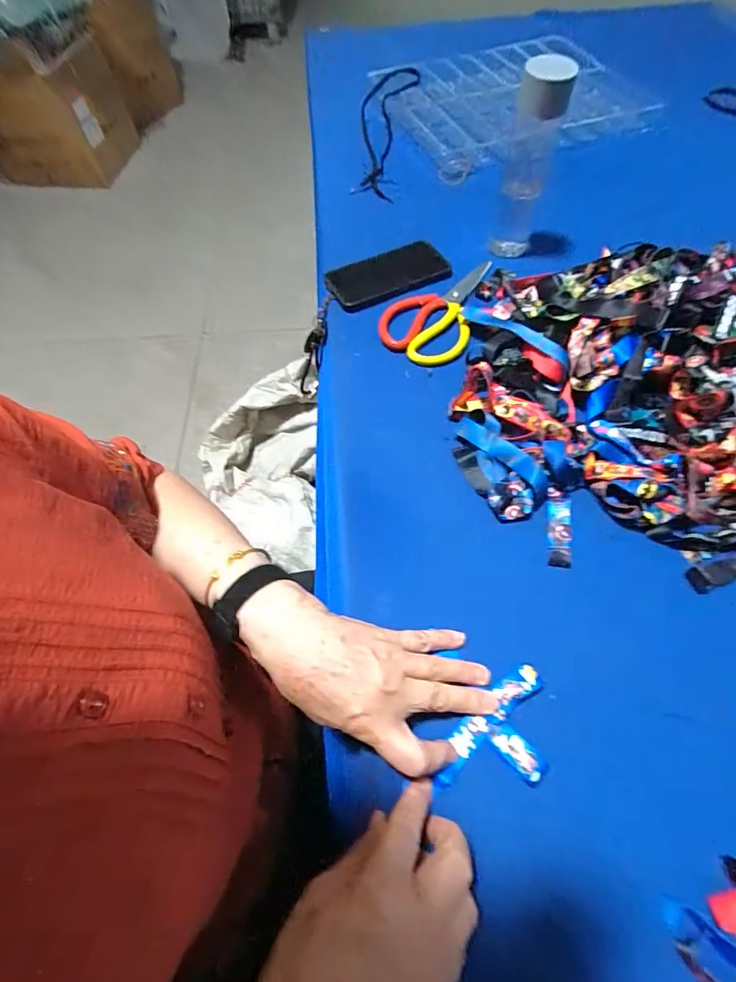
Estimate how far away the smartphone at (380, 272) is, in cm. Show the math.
Edge pixels: (329, 295), (443, 256)
Real span across the line of sight ≈ 16.3 cm
Apparent span = √((443 − 329)² + (295 − 256)²) = 120 px
Focal length ≈ 450 px
Distance from the camera = focal length × real span ÷ apparent span = 450 × 16.3 ÷ 120 = 61.1 cm
